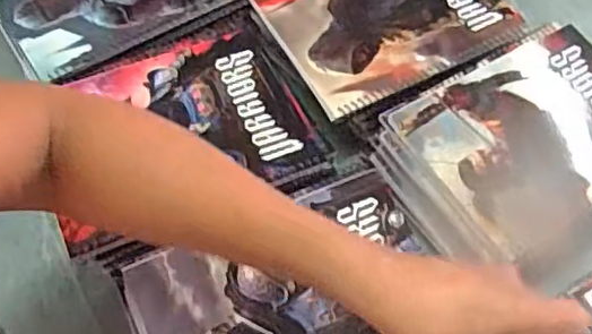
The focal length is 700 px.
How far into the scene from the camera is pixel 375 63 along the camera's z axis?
0.590 meters

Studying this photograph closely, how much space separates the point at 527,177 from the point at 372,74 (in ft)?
0.494

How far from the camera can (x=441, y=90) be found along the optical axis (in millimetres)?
580

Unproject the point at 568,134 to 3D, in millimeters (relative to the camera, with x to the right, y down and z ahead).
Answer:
(220, -26, 563)

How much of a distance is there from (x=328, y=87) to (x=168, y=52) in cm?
13.5

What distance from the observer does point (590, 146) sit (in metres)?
0.557

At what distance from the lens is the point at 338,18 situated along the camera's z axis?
62.0 centimetres

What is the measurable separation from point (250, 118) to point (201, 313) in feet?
0.542

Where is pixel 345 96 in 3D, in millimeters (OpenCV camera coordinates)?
(40, -57, 574)

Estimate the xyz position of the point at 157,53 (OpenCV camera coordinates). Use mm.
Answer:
(-115, -94, 589)

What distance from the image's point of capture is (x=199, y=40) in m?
0.601

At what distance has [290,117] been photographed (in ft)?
1.852

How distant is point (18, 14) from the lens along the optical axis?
0.612 m

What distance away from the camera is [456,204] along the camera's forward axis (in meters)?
0.525

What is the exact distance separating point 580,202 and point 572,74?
0.406 feet

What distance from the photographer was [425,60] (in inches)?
23.59

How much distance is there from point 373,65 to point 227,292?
232mm

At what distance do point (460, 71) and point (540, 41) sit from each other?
0.083 meters
